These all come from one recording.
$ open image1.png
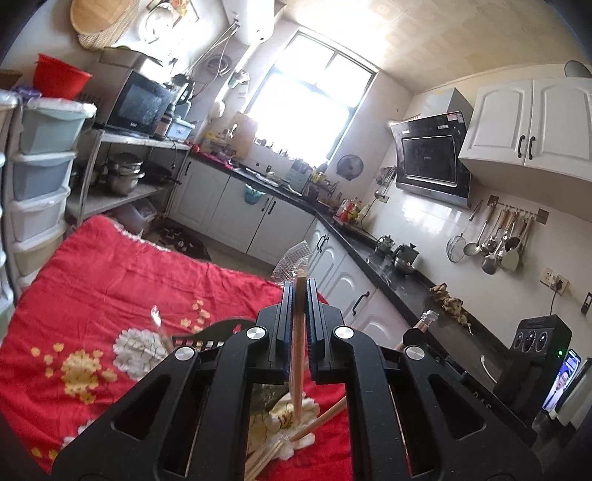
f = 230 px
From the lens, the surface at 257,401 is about 266 millimetres away.
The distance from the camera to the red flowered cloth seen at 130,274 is 406 millimetres.
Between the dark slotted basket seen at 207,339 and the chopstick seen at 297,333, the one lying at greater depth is the dark slotted basket.
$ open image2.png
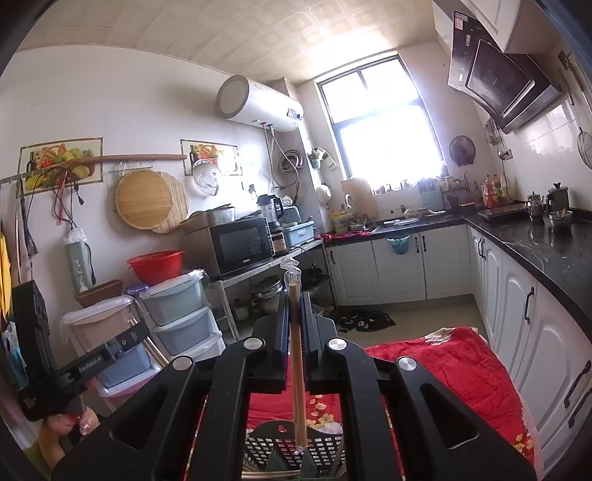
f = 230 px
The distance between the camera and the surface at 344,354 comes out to 75 millimetres.
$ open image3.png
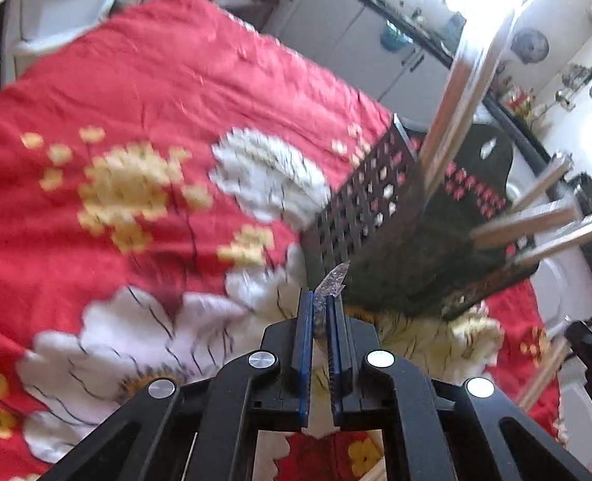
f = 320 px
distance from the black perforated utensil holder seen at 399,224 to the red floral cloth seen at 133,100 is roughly 233 millimetres
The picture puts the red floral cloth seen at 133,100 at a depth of 230 millimetres.
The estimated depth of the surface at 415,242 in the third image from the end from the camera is 1477 millimetres.
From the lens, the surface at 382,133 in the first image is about 2368 millimetres away.
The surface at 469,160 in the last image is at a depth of 214 millimetres.
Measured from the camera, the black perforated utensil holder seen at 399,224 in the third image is 162 millimetres away.
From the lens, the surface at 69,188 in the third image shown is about 162 millimetres away.
